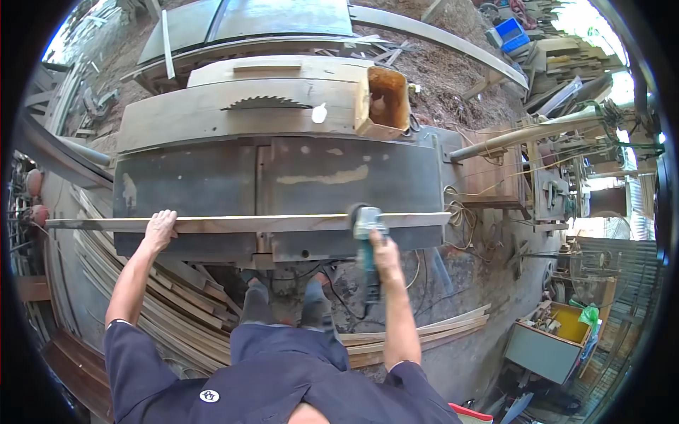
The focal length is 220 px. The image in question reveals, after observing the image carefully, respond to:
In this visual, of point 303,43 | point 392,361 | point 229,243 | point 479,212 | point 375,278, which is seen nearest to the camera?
point 392,361

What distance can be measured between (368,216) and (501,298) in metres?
2.43

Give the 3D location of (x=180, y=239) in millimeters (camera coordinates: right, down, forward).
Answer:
(-508, 94, 552)

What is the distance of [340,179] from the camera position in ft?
2.10

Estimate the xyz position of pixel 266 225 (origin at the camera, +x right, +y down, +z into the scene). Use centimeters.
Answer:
(-19.9, 4.0, 56.1)

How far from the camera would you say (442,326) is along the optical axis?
162.8 cm

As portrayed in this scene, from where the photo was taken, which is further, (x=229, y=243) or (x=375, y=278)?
(x=229, y=243)

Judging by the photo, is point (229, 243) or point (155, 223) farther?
point (229, 243)

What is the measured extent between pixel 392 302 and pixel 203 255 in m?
0.58

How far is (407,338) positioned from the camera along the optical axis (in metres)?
0.41

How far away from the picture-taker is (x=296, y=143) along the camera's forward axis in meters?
0.62

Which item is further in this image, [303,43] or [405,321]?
[303,43]

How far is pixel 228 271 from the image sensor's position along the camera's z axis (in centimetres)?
138.0

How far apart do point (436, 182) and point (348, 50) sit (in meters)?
0.74

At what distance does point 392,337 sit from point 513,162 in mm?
1607

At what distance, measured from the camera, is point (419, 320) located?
5.119 feet

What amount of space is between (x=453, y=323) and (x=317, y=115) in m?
2.05

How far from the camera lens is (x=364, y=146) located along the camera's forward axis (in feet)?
2.19

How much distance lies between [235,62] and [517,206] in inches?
79.71

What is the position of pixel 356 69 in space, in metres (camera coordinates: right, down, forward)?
(0.056, -0.476, 0.624)

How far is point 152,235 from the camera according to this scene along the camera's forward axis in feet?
1.29

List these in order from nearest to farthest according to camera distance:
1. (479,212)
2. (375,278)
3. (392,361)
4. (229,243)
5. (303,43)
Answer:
(392,361) → (375,278) → (229,243) → (303,43) → (479,212)

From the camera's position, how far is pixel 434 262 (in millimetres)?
1613
